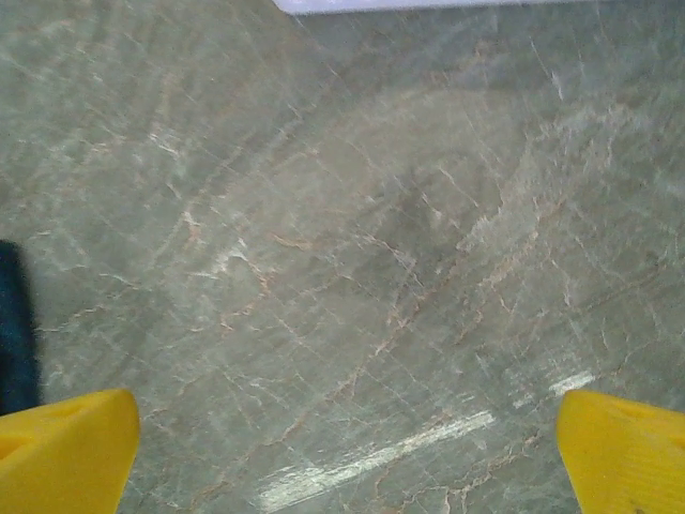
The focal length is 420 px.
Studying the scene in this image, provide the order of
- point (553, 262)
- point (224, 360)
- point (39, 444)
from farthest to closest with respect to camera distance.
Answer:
point (224, 360) > point (553, 262) > point (39, 444)

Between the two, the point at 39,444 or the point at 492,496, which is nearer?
the point at 39,444

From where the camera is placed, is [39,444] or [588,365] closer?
[39,444]

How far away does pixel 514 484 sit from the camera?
21.6cm

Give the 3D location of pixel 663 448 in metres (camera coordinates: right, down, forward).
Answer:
(0.050, 0.031, 0.065)

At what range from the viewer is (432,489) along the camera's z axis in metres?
0.222

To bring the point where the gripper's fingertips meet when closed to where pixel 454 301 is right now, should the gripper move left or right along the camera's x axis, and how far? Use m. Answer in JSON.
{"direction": "right", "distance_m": 0.053}

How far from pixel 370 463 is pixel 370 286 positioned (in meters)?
0.097

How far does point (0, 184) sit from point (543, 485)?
33.4cm

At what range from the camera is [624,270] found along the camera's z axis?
0.195 m

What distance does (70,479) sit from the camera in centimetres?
7.2

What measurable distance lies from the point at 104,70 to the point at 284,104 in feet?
0.320

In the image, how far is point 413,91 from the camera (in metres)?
0.196

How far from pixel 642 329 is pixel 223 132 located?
226mm

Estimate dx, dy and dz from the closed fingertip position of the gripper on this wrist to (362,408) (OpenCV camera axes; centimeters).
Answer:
(0.8, 4.7, 12.7)

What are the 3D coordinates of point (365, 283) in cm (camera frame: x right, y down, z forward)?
(0.9, 1.5, 21.1)

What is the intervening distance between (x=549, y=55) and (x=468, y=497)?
222mm

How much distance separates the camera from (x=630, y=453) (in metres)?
0.071

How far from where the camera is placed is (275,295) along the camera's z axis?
218mm

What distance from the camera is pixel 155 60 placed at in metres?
0.210

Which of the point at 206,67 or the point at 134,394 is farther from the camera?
the point at 134,394

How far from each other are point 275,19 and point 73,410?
0.187 meters

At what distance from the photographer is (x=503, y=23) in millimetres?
187

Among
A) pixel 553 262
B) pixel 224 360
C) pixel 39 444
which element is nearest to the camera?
pixel 39 444

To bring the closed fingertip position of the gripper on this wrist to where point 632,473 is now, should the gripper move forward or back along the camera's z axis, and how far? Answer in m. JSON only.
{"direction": "back", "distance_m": 0.022}

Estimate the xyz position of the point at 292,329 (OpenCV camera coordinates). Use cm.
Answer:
(-2.8, 4.0, 22.0)

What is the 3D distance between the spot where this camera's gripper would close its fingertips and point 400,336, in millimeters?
123
